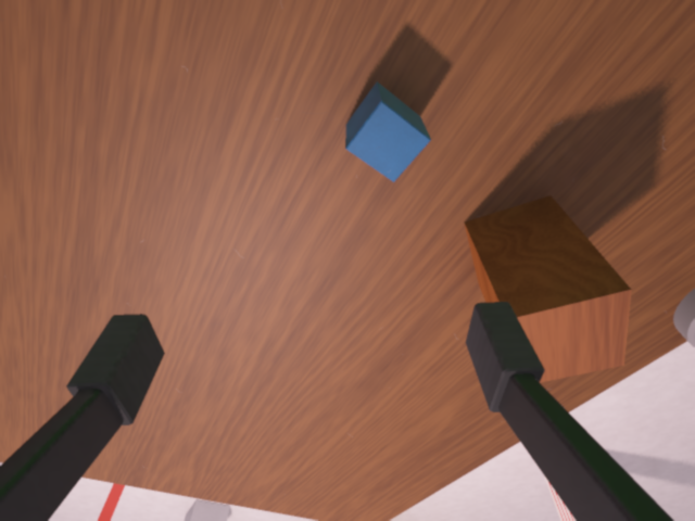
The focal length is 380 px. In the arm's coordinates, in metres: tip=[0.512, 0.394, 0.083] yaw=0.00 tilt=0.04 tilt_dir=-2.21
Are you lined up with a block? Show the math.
Block: at (386, 132)
Going straight down, the gripper lands at: (330, 141)
Gap right in the picture ~ 0.030 m
Gap up in the picture ~ 0.018 m
Picture right, in the arm's axes = (cos(yaw), sin(yaw)) = (cos(0.00), sin(0.00)) = (1.000, 0.000)
Picture up, in the arm's axes = (-sin(yaw), cos(yaw)) = (0.000, 1.000)
Move = gap right * picture right + gap up * picture up = 0.030 * (1.000, 0.000) + 0.018 * (0.000, 1.000) = (0.030, 0.018) m
Target = tip + move = (0.512, 0.394) + (0.030, 0.018) = (0.542, 0.412) m
Length of the move = sqrt(0.030**2 + 0.018**2) = 0.035 m
Lined up (within 0.02 m)? 0.035 >= 0.02, so no
